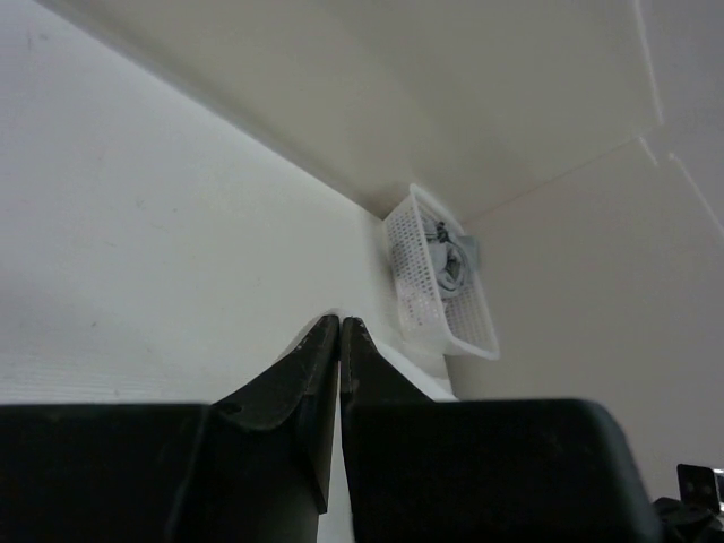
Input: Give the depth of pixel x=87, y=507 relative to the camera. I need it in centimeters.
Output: I'd estimate 2.9 centimeters.
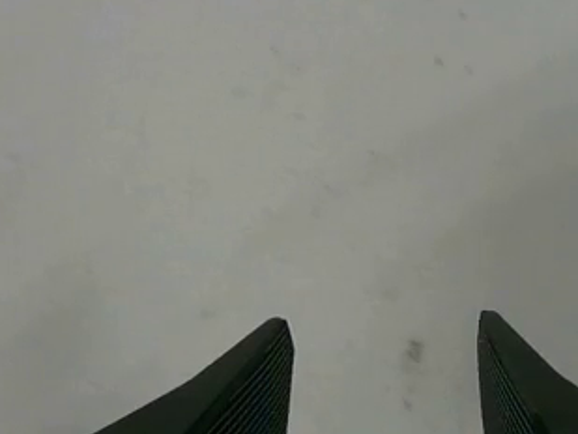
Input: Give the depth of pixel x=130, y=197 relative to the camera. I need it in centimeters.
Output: I'd estimate 39.8 centimeters.
